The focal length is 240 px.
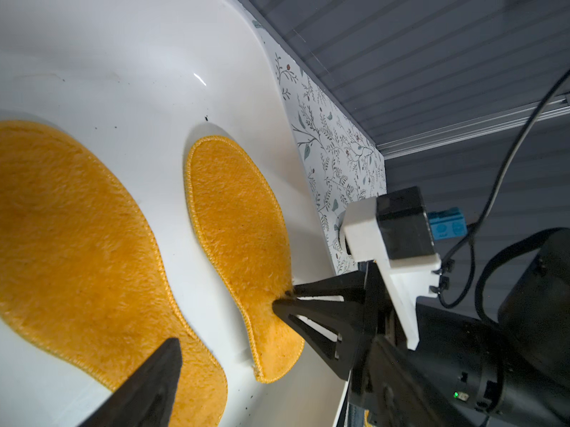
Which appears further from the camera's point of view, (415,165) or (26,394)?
(415,165)

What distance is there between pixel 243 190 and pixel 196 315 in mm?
109

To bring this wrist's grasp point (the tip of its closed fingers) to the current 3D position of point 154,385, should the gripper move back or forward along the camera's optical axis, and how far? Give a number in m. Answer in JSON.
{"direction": "back", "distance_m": 0.023}

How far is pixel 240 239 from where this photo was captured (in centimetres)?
21.3

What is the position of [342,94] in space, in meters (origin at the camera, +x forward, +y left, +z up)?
(0.554, -0.130, 0.255)

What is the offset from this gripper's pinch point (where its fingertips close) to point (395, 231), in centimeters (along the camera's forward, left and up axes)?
(3.7, -6.3, 4.2)

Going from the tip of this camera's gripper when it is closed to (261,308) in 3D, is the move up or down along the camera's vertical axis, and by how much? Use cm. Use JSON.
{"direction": "down", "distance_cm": 2.7}

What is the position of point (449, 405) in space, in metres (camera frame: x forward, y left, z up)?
(0.065, -0.043, -0.047)

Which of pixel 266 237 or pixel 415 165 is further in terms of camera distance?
pixel 415 165

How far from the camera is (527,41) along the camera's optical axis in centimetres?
43.2

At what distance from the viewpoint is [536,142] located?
0.620m

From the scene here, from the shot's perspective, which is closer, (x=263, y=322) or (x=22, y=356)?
(x=22, y=356)

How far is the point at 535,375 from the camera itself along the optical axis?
147 millimetres

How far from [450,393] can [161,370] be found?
179 millimetres

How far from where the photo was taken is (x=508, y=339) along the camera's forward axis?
0.147m

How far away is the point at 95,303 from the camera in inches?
5.34

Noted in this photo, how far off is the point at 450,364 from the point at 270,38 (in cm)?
38.9

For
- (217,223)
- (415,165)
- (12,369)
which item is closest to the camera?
(12,369)

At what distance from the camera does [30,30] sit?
0.120 m

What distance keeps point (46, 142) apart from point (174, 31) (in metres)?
0.109

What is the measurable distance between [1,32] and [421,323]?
28.6cm

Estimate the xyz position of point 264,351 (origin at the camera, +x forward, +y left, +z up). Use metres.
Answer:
(0.207, 0.019, -0.112)

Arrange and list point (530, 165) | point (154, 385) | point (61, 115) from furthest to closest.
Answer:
1. point (530, 165)
2. point (61, 115)
3. point (154, 385)

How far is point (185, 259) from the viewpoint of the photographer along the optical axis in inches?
7.58

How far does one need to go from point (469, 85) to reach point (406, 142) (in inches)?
9.37

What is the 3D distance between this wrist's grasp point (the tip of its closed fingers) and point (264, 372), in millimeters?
138

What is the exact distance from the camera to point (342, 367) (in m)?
0.183
